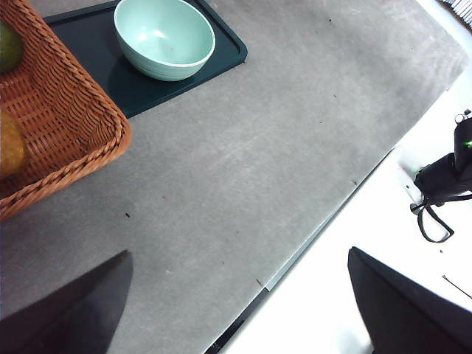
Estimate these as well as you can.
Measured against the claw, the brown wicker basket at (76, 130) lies left.
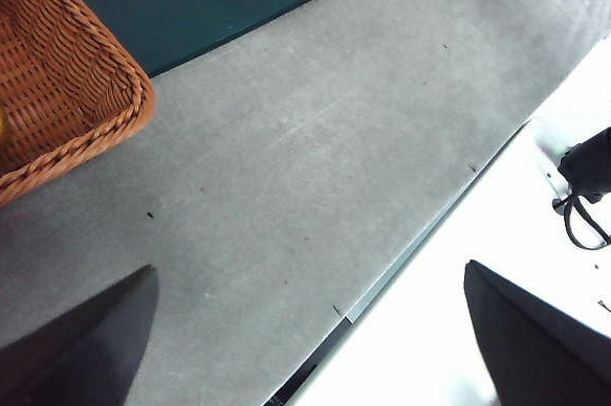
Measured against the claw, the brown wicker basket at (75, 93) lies left.
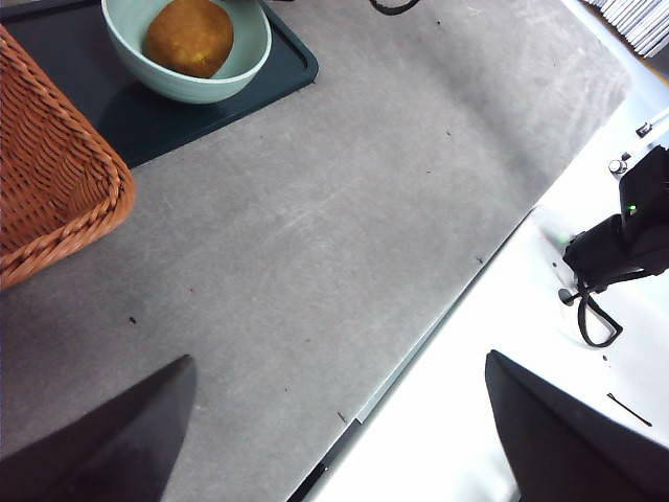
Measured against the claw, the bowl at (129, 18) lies left.
